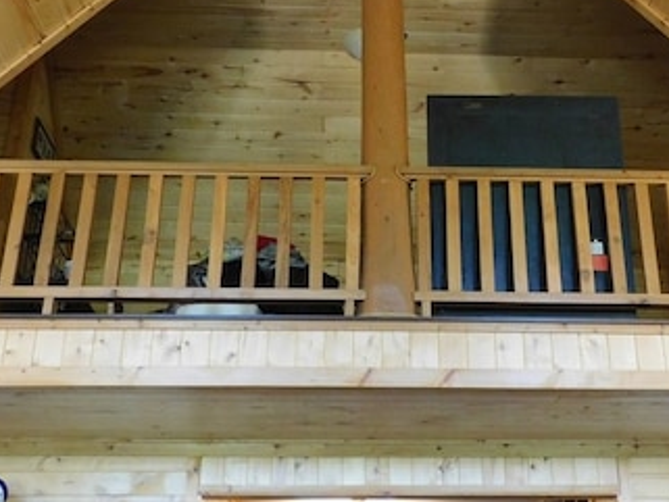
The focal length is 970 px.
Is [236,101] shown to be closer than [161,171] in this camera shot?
No

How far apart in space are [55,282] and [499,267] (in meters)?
3.00

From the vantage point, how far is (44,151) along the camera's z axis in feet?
21.4

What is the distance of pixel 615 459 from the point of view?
473 centimetres

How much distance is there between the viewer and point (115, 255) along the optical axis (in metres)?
4.16

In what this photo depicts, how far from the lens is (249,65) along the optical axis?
6684 millimetres

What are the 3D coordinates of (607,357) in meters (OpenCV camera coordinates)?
(1.10, 0.43, 3.84)

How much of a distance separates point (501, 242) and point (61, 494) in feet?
7.79

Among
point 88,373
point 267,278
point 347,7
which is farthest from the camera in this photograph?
point 347,7

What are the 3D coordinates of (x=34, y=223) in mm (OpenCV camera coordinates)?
(-1869, -175, 6173)

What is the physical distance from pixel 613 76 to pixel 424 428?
3.32 metres

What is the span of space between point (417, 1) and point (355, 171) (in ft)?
8.45

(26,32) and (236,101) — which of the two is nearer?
(26,32)

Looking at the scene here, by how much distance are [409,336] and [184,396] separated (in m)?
0.95

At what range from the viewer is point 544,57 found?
6666mm

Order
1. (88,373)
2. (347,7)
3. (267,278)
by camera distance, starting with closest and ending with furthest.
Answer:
(88,373)
(267,278)
(347,7)

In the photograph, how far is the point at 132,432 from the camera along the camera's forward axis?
4.61 m

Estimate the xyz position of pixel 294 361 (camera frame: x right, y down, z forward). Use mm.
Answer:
(-150, 427, 3798)

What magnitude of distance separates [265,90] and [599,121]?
2526mm

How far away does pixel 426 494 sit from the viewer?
4666 mm

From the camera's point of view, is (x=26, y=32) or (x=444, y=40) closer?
(x=26, y=32)

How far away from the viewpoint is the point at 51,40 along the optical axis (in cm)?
461

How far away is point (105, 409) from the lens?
4205mm
